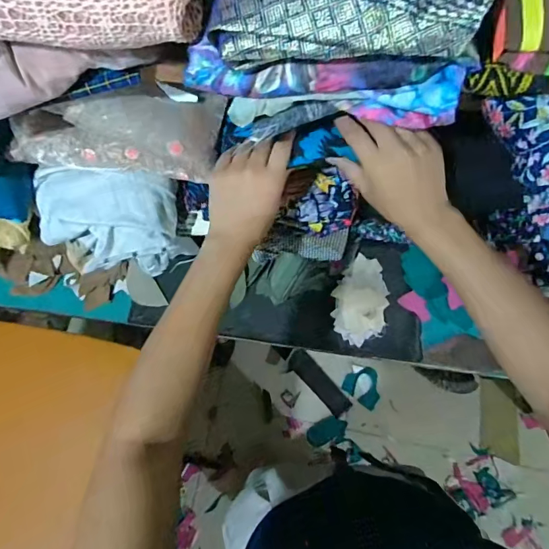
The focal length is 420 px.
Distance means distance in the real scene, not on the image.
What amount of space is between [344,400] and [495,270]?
1.069m

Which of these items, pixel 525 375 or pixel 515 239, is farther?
pixel 515 239

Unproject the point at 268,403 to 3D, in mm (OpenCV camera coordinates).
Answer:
(-20, 417, 1368)

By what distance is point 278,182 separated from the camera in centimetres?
41.1

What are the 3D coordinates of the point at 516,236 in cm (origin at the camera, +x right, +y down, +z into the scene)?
(29.4, -4.6, 51.5)

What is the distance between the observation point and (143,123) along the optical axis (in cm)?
43.3

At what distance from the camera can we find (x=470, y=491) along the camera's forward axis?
1.272m

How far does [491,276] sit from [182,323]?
0.272 m

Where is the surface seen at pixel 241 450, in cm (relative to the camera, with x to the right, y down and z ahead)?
(-10.3, 55.4, 133.3)

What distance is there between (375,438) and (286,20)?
1.275m

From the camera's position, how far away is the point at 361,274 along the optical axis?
0.809 m

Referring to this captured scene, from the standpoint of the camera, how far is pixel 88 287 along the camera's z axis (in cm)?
82.1

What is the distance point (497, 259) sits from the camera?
1.213ft

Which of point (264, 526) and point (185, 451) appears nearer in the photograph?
point (264, 526)

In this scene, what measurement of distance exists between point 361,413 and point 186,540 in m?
0.635

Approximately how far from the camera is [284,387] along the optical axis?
1.365 meters

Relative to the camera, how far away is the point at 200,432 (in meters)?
1.342

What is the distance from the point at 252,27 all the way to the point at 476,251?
0.257m

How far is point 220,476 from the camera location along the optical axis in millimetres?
1308

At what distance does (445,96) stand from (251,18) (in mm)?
141

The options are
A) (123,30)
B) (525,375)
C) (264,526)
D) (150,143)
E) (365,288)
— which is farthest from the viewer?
(365,288)

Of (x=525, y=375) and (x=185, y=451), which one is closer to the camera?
(x=525, y=375)

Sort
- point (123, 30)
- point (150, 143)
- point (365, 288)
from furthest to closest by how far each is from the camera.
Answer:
point (365, 288)
point (150, 143)
point (123, 30)
